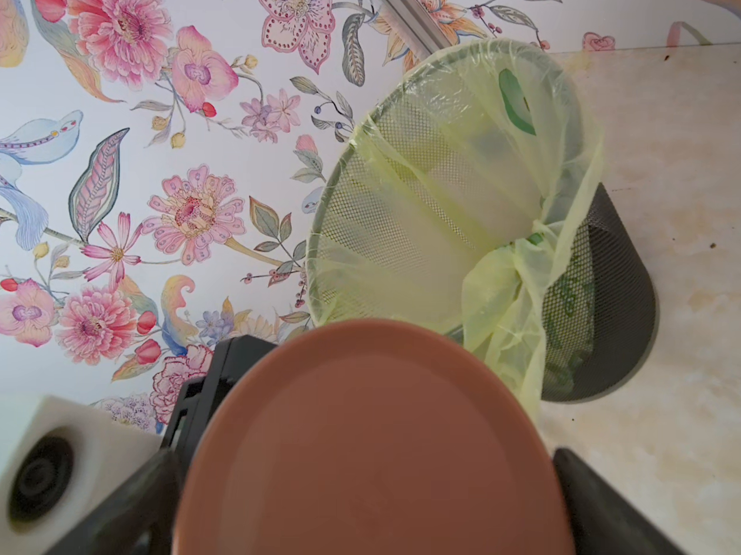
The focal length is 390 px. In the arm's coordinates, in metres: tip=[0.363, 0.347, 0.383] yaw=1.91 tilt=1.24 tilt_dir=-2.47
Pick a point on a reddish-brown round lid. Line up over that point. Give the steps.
Reddish-brown round lid: at (372, 500)
Spot straight below the gripper: (364, 479)
Gap right in the image ≈ 0.014 m
Gap up in the image ≈ -0.006 m
Image right, in the arm's axes = (cos(yaw), sin(yaw)) = (cos(1.91), sin(1.91)) = (-0.333, 0.943)
Image up, in the arm's axes = (-sin(yaw), cos(yaw)) = (-0.943, -0.333)
Move = gap right · image right + gap up · image up = 0.014 · (-0.333, 0.943) + (-0.006) · (-0.943, -0.333) = (0.001, 0.015) m
New position = tip + move = (0.363, 0.347) + (0.001, 0.015) = (0.364, 0.362) m
Distance to move = √(0.001² + 0.015²) = 0.015 m
Lined up to begin with (within 0.02 m)? 0.015 < 0.02, so yes
